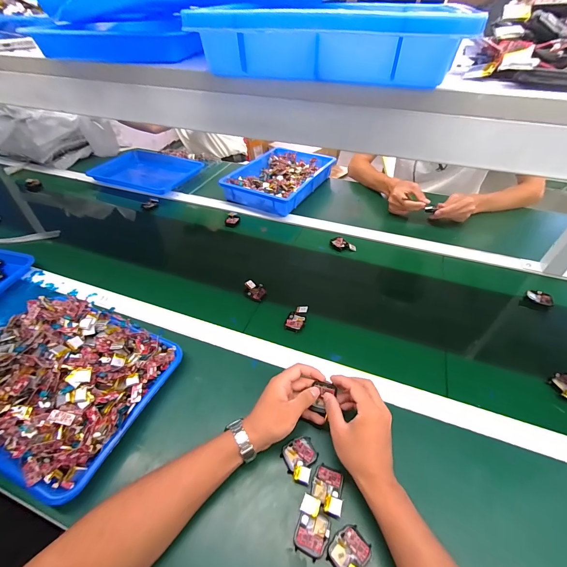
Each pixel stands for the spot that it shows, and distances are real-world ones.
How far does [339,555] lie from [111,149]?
136.8 centimetres

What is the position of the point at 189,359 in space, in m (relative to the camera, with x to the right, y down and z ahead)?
(-0.170, 0.138, 0.539)

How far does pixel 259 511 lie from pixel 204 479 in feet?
0.28

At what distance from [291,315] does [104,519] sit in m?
0.39

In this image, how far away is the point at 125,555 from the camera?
0.31 metres

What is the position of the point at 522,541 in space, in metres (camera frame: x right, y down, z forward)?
(0.293, 0.316, 0.363)

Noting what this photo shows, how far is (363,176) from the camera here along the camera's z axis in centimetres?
96.2

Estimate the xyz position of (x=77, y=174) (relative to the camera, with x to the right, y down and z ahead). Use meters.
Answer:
(-0.720, -0.380, 1.039)

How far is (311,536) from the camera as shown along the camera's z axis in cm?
35.0

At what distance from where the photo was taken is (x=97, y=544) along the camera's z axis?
0.30m

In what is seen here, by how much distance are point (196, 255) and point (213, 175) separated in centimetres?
64.1

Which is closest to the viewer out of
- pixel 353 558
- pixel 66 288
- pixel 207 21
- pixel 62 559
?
pixel 207 21

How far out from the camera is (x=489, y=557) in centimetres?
35.1

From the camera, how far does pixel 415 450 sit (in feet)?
1.40

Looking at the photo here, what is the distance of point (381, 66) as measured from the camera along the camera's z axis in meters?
0.22

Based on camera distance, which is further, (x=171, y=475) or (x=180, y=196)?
(x=180, y=196)

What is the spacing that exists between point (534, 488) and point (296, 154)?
3.367ft

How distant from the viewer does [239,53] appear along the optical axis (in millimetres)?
237

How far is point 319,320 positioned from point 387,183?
515 millimetres

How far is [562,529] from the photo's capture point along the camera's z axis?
366mm

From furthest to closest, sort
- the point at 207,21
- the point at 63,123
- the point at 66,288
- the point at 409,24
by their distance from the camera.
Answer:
1. the point at 63,123
2. the point at 66,288
3. the point at 207,21
4. the point at 409,24

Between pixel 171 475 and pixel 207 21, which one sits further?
pixel 171 475
